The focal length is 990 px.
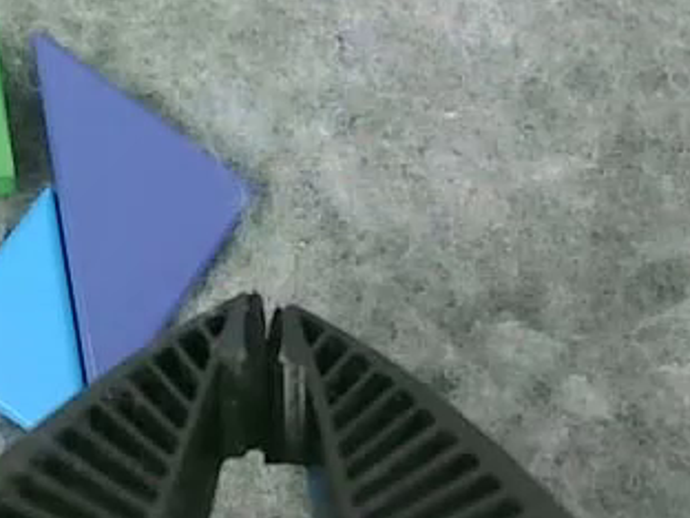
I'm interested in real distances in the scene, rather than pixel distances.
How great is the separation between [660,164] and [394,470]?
118 mm

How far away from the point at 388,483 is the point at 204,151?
0.289ft

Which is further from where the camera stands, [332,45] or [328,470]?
[332,45]

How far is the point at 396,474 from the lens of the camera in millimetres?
103

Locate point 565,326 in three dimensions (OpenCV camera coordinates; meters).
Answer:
(0.041, 0.012, 0.188)

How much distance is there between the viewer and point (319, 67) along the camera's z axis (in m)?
0.188

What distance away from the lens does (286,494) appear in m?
0.176

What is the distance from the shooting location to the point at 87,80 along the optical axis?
0.172 m

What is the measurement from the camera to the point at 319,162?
18.5 centimetres

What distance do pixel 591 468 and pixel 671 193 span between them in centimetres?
5.6

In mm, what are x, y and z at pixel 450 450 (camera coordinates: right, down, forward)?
(11, 20, 106)

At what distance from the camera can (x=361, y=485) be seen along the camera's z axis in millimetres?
99

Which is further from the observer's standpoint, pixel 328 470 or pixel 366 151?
pixel 366 151

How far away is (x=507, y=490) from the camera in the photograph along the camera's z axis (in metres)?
0.097

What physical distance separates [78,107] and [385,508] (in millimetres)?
102

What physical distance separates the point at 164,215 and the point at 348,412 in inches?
2.75

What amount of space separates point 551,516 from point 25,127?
121mm

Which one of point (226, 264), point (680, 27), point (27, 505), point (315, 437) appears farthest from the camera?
point (680, 27)

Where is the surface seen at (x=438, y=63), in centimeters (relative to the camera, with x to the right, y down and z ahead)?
(1.8, -3.8, 19.3)

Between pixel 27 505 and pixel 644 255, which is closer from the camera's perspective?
pixel 27 505

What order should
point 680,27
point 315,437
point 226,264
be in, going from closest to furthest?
point 315,437
point 226,264
point 680,27

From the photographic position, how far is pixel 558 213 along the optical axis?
0.192m

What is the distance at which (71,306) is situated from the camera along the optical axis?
0.166 meters
